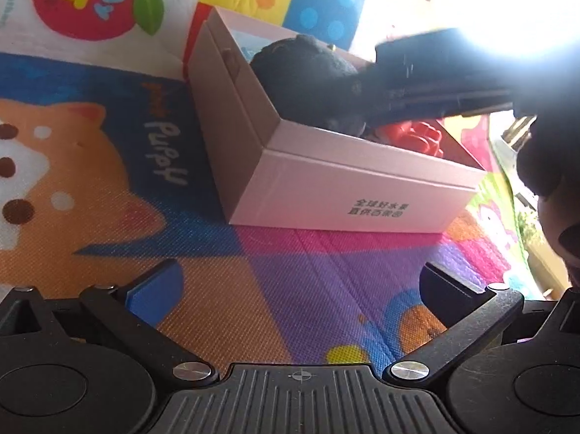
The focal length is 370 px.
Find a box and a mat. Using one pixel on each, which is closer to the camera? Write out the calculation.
Box: at (349, 190), depth ≈ 21.0 cm
Mat: at (52, 145), depth ≈ 17.5 cm
Compare the depths: 17.5 < 21.0
Closer: mat
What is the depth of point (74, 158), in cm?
17.7
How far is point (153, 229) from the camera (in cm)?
16.9
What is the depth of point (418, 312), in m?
0.207
